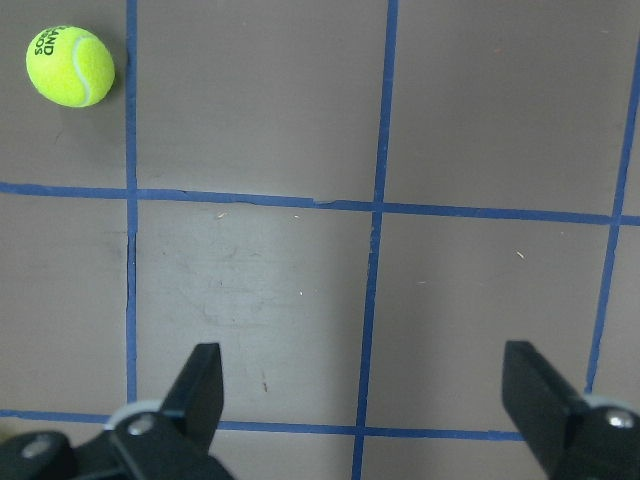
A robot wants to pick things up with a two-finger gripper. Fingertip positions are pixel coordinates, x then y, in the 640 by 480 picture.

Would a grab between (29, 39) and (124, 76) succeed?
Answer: Yes

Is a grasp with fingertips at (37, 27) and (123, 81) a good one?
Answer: Yes

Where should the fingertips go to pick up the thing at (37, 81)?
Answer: [[59, 116], [90, 18]]

